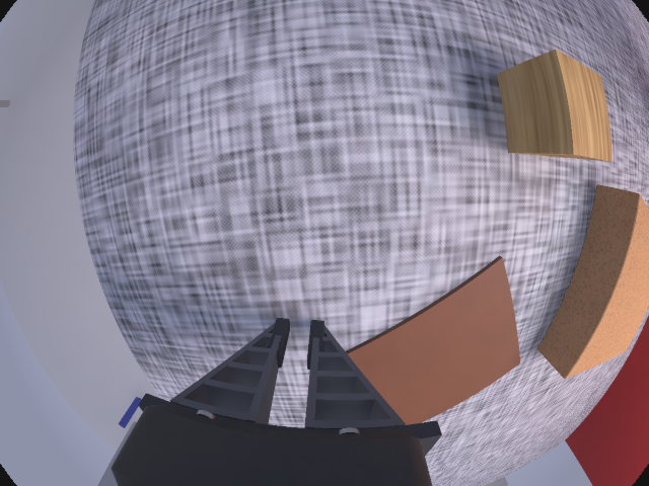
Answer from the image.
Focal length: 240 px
1. depth of the cube located at [548, 112]
(in centimeters)
~5.3 centimetres
2. Say the depth of the tile located at [445, 348]. (in centimeters)
~11.2 centimetres
3. Estimate how far from the lens the spot at [106, 349] is. (in centimeters)
~114.7 centimetres
